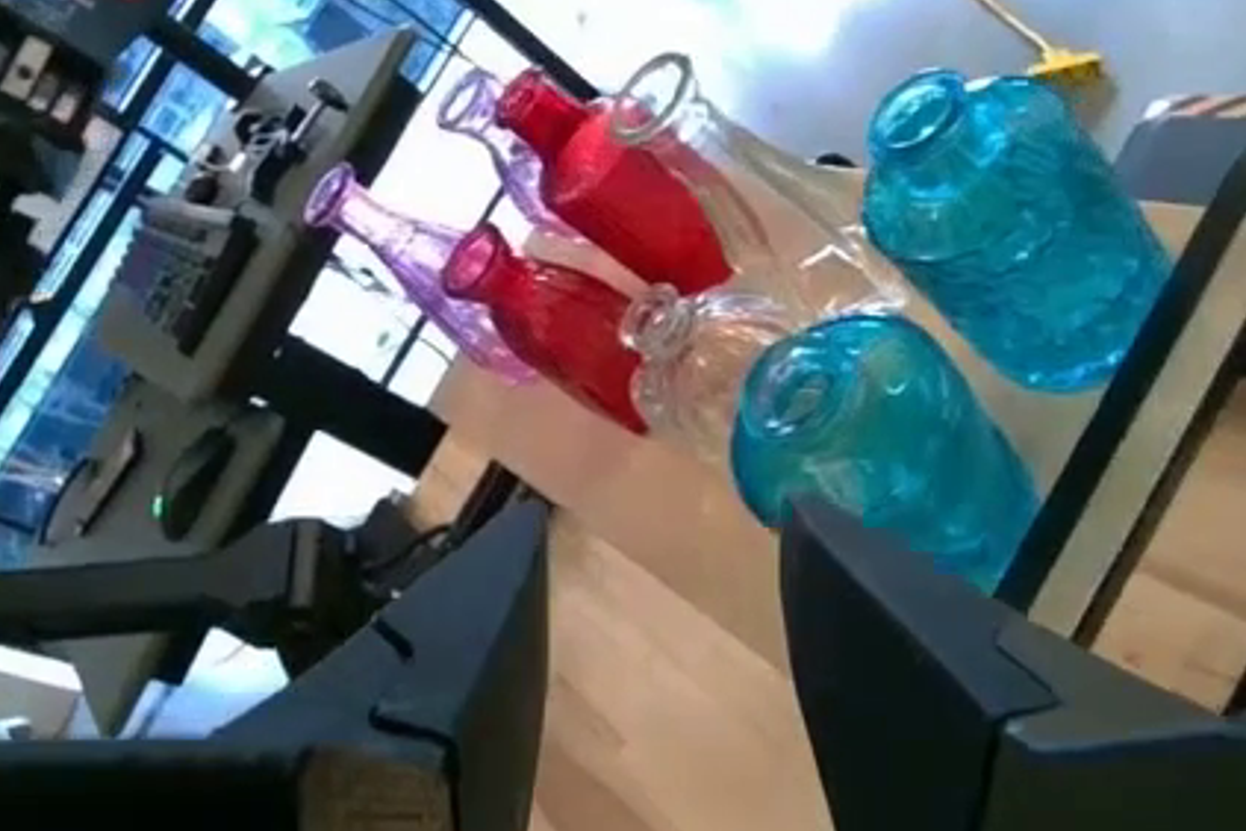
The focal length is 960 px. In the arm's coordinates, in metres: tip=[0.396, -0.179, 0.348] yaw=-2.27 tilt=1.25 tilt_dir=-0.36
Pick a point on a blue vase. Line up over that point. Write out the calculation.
Blue vase: pixel (1005, 222)
Spot straight below the gripper: below the picture
Offset right in the picture ~ 0.026 m
Offset up in the picture ~ 0.141 m
Picture right, in the arm's axes = (cos(yaw), sin(yaw)) = (cos(-2.27), sin(-2.27)) = (-0.644, -0.765)
Picture up, in the arm's axes = (-sin(yaw), cos(yaw)) = (0.765, -0.644)
Move = offset right * picture right + offset up * picture up = 0.026 * (-0.644, -0.765) + 0.141 * (0.765, -0.644) = (0.091, -0.111) m
Goal = tip + move = (0.396, -0.179) + (0.091, -0.111) = (0.487, -0.290) m
Distance to move = sqrt(0.091**2 + (-0.111)**2) = 0.144 m
Already lined up (within 0.02 m)? 0.144 >= 0.02, so no
